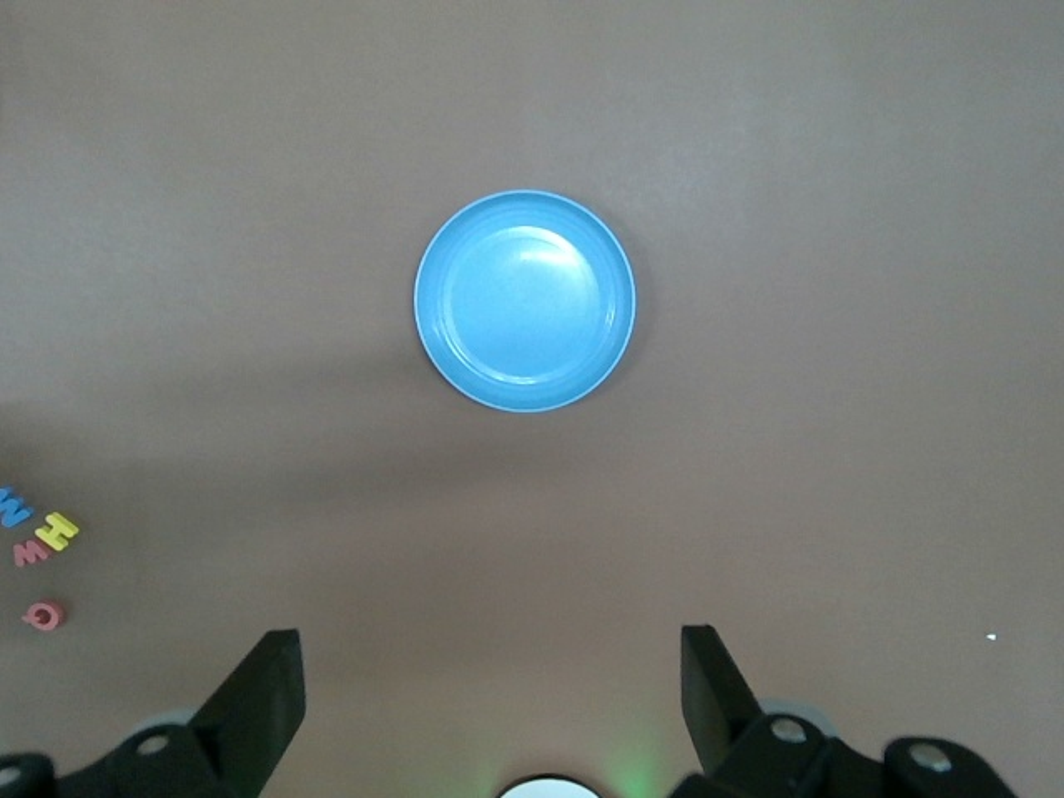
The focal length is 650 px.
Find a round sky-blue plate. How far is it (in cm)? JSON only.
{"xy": [522, 300], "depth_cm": 59.0}
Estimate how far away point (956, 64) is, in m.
0.540
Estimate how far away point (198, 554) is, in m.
0.667
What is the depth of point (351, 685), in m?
0.696
